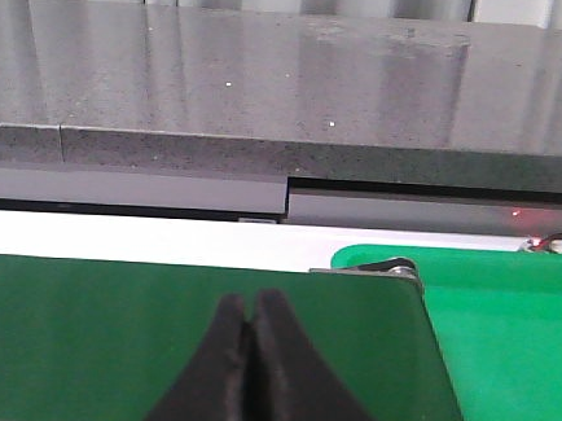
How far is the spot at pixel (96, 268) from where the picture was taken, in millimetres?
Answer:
about 437 millimetres
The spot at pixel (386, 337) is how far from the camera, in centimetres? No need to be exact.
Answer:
about 40 centimetres
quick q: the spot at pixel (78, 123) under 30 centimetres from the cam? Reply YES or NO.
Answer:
NO
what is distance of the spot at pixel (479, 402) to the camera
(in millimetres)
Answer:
about 452 millimetres
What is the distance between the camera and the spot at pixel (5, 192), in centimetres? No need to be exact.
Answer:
about 63 centimetres
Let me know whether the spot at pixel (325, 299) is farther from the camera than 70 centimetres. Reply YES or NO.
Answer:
NO
